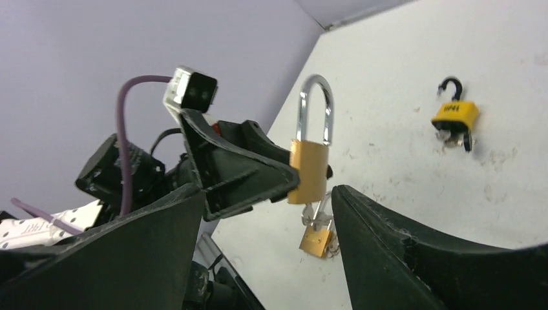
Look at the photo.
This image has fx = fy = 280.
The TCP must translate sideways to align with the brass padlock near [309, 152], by three centimetres to the right.
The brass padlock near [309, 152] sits twenty-two centimetres from the camera.
